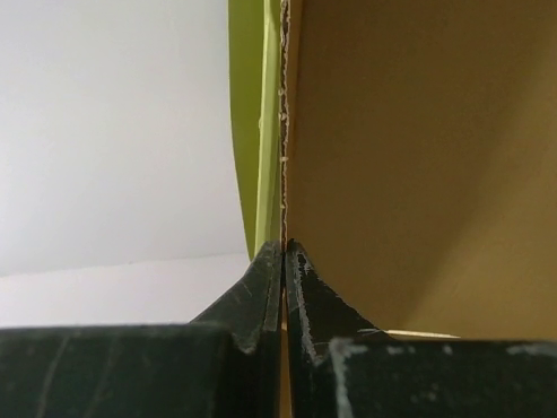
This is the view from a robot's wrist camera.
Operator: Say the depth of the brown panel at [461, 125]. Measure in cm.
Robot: roughly 18.8 centimeters
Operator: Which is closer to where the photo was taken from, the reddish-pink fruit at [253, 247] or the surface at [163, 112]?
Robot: This image doesn't seem to have a reddish-pink fruit in it.
